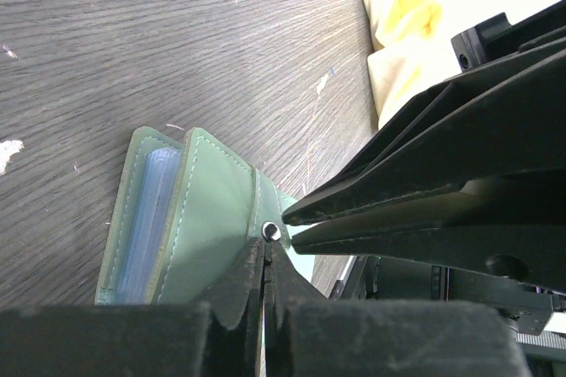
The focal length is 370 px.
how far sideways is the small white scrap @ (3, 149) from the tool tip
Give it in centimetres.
6.7 left
